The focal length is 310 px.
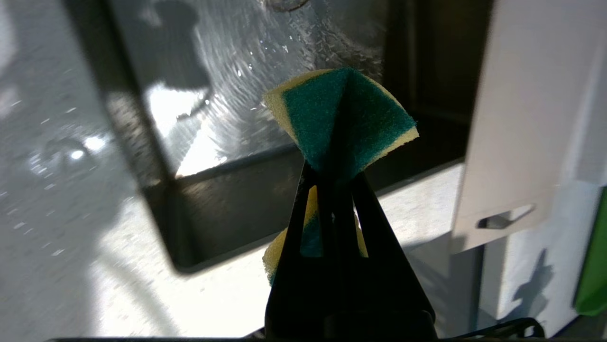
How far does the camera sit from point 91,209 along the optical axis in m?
0.22

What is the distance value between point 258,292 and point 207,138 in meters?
0.24

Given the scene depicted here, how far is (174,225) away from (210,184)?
0.404 ft

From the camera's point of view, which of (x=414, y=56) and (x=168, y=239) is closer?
(x=168, y=239)

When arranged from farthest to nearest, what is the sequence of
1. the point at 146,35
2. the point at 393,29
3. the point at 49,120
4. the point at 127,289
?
the point at 393,29 → the point at 146,35 → the point at 127,289 → the point at 49,120

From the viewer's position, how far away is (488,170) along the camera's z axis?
42.4cm

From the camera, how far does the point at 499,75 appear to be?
37.5 centimetres

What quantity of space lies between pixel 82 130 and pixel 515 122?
487mm

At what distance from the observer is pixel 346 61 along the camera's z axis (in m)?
0.54

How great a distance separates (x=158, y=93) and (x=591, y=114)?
66.7 cm

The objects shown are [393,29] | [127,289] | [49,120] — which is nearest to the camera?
[49,120]

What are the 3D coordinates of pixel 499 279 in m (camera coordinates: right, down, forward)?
(0.362, 0.192, 0.569)

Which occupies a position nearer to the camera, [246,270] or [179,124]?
[246,270]

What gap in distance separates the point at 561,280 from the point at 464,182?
19.02 inches

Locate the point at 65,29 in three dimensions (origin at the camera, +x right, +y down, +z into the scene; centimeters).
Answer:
(-15.0, -9.1, 19.1)

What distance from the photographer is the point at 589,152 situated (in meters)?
0.51

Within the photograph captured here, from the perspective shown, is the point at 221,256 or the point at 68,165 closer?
the point at 68,165

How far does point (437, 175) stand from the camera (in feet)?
1.27

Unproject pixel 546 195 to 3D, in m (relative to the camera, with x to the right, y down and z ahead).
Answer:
(0.408, 0.034, 0.516)

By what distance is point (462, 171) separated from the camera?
0.40 meters

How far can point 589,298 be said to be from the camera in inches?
29.33

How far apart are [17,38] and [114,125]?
0.224 ft

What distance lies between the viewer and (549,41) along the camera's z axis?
0.40 m
